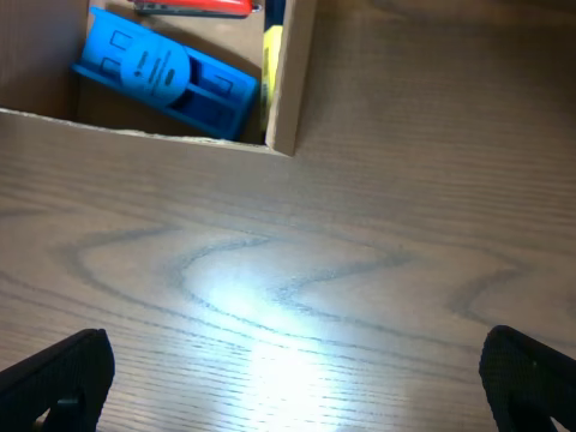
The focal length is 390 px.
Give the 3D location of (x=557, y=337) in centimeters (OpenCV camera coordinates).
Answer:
(21.2, 9.6, 30.1)

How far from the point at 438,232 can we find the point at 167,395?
273 mm

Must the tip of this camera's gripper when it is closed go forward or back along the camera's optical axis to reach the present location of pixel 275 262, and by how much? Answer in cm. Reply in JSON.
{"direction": "forward", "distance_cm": 22.7}

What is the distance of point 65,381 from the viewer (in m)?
0.079

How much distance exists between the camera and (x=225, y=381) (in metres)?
0.338

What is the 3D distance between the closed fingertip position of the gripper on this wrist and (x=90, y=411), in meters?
0.047

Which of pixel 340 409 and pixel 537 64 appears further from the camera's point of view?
pixel 340 409

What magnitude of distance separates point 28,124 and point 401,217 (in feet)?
1.066

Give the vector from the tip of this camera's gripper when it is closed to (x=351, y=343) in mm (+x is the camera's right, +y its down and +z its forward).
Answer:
(51, 71, 226)

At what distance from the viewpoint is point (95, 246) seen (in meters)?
0.340

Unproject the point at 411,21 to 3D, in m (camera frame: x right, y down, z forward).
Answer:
(0.093, -0.147, 0.290)

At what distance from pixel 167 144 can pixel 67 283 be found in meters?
0.155

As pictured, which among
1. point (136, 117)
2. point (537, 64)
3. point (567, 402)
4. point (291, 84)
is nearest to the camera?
point (567, 402)

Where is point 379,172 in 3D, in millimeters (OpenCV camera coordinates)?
(72, -34, 304)

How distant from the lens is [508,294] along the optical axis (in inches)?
11.88

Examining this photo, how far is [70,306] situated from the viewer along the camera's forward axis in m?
0.349

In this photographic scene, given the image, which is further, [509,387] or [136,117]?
[136,117]

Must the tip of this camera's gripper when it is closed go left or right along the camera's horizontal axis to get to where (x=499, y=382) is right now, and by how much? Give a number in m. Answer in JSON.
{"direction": "right", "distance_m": 0.046}

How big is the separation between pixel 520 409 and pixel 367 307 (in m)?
0.240

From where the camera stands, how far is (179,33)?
311mm

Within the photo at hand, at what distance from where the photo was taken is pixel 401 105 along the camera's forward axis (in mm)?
297

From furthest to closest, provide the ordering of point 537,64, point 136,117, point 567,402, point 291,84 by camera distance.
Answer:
1. point 136,117
2. point 537,64
3. point 291,84
4. point 567,402

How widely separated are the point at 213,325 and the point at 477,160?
25.3 centimetres

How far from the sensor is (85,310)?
1.141 ft

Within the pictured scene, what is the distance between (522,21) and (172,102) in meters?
0.266

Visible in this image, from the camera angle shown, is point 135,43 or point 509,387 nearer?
point 509,387

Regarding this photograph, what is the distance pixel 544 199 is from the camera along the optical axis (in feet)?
0.956
